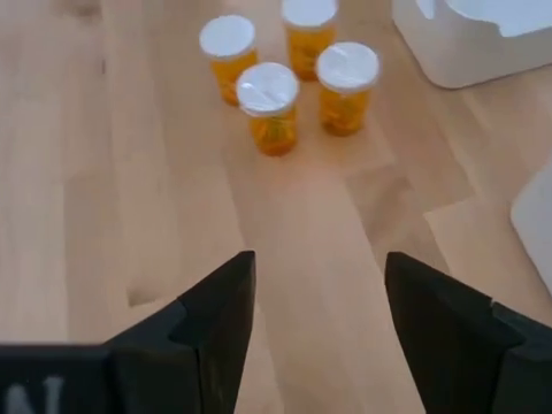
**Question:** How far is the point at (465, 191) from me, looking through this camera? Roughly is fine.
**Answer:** around 0.29 m

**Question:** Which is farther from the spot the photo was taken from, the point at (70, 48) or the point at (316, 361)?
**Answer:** the point at (70, 48)

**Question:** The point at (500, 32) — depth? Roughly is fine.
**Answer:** around 0.27 m

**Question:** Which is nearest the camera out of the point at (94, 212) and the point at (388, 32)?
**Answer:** the point at (94, 212)

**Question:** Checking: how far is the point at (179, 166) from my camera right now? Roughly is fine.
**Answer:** around 0.32 m

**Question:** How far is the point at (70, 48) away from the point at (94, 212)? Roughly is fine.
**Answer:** around 0.20 m

